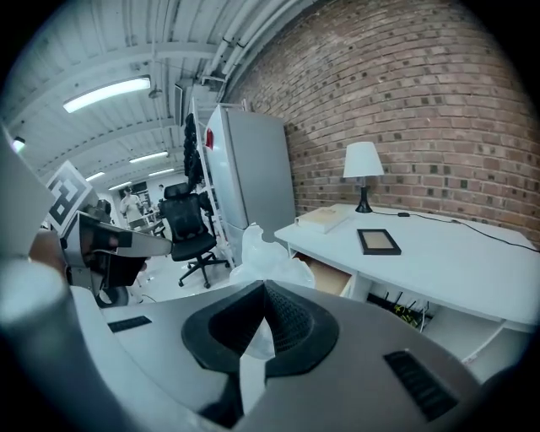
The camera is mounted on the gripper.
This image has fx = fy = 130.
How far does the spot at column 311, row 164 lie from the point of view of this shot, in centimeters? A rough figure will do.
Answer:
I'd say 96 cm.
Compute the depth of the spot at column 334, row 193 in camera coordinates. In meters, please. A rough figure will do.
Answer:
Roughly 0.88 m.
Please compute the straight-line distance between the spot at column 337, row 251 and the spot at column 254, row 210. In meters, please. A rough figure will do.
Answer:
Estimated: 0.65 m.
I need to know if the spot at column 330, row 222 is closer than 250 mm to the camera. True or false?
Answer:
False
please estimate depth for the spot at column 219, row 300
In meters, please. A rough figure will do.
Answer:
Close to 0.07 m.
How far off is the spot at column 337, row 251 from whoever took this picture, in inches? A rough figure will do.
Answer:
I'd say 14 in.
